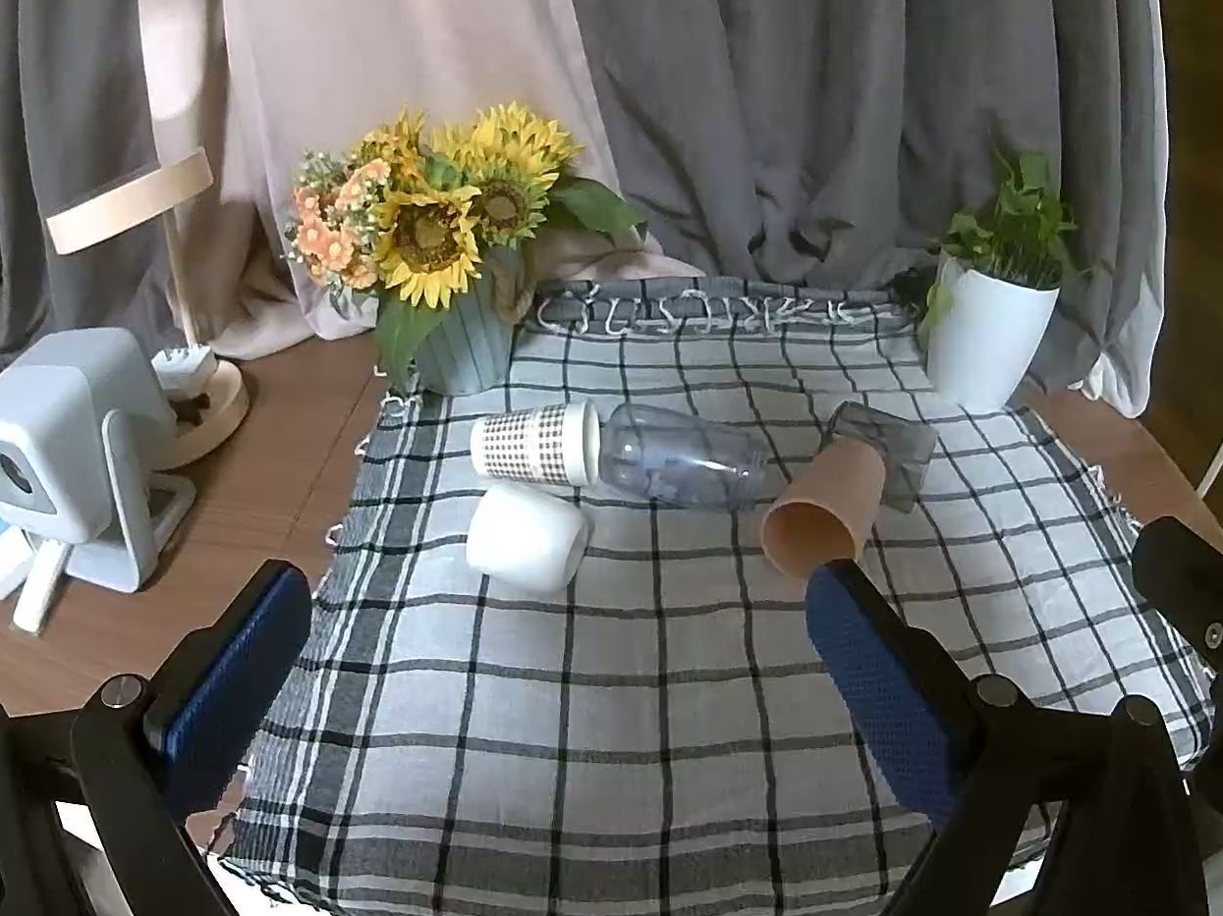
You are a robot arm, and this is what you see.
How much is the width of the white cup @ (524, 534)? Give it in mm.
74
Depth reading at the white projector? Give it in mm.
314
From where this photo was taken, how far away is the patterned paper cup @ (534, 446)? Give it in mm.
455
